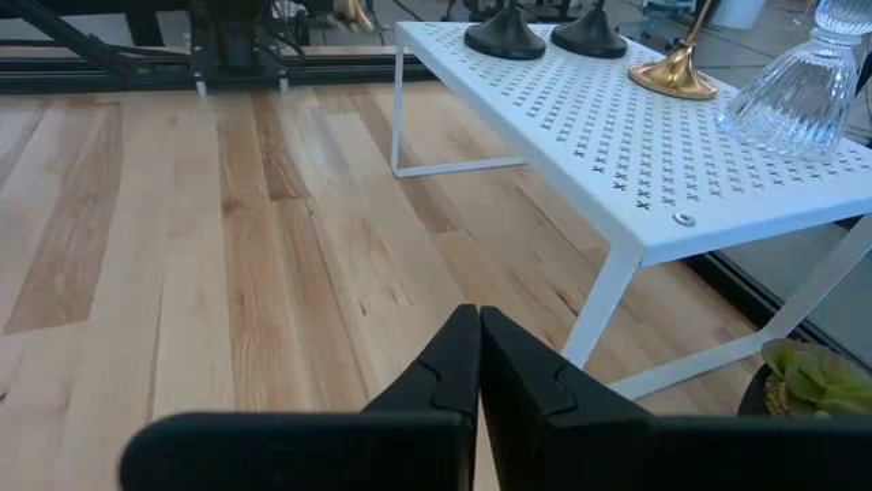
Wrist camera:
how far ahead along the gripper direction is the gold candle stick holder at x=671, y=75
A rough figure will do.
The gold candle stick holder at x=671, y=75 is 0.25 m ahead.
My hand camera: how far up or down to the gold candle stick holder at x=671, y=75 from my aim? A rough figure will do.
Move 0.06 m up.
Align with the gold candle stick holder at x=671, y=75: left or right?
The answer is right.
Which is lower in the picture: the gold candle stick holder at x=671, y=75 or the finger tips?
The finger tips are lower in the picture.
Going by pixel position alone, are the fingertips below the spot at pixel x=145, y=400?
No.
